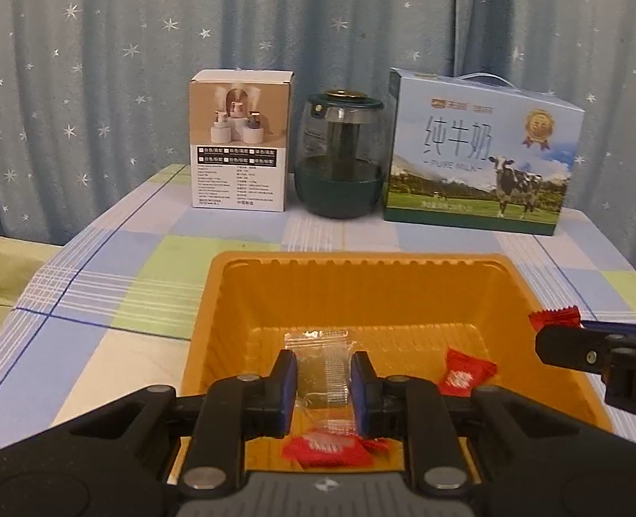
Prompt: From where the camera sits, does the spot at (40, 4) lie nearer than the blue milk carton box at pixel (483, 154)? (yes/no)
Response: no

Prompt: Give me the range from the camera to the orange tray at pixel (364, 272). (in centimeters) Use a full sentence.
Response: Looking through the camera, the orange tray at pixel (364, 272) is about 35.0 centimeters away.

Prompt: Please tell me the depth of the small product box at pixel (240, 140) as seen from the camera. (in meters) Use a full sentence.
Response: The estimated depth of the small product box at pixel (240, 140) from the camera is 0.518 meters.

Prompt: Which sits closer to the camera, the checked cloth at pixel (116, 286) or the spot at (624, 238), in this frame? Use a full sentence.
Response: Weighing the checked cloth at pixel (116, 286) against the spot at (624, 238) for camera distance, the nearer is the checked cloth at pixel (116, 286).

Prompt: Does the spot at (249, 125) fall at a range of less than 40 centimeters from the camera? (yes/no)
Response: no

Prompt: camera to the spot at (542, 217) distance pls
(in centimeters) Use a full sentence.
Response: The spot at (542, 217) appears at a camera distance of 54.5 centimeters.

